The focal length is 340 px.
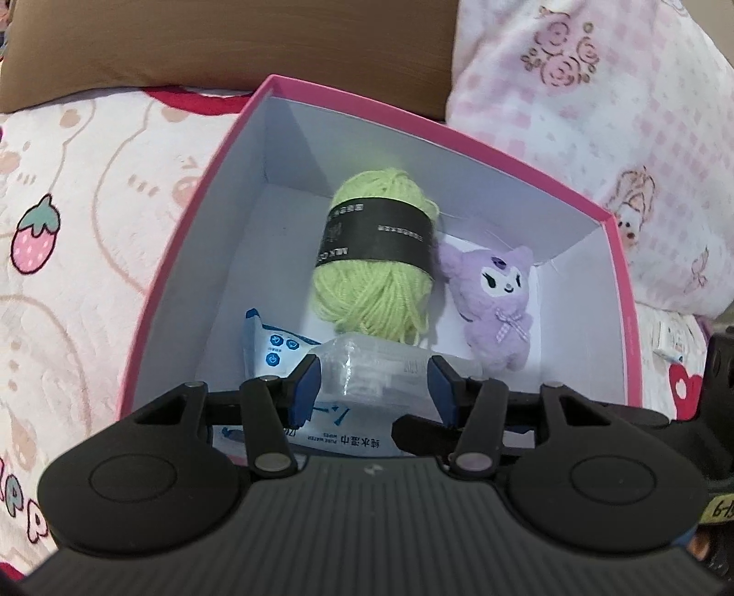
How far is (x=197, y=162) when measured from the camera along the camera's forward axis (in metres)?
0.260

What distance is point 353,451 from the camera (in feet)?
0.647

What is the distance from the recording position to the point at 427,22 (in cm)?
23.4

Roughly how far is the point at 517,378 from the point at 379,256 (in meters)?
0.173

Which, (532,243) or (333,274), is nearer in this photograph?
(333,274)

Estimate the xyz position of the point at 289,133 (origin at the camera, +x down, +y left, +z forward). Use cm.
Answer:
(-10.5, 5.7, 22.0)

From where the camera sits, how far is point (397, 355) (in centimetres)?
16.5

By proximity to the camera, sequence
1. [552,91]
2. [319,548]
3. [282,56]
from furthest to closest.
[282,56] > [552,91] > [319,548]

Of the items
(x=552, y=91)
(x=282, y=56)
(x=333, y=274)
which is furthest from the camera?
(x=282, y=56)

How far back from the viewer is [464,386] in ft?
0.351

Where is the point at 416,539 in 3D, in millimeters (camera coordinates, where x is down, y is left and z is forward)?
(40, -7, 41)

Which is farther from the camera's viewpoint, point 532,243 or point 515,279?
point 532,243

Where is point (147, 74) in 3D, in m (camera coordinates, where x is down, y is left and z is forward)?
(-0.217, 0.233, 0.250)

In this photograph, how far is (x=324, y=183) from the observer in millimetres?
266

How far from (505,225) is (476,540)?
271mm

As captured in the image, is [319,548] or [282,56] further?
[282,56]

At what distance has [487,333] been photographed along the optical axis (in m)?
0.246

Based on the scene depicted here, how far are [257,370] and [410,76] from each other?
282 mm

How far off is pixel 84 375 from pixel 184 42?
0.303m

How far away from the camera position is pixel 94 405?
6.38 inches

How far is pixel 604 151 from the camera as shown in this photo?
0.246 m

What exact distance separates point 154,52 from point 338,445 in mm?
386

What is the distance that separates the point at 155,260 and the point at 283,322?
11.1cm
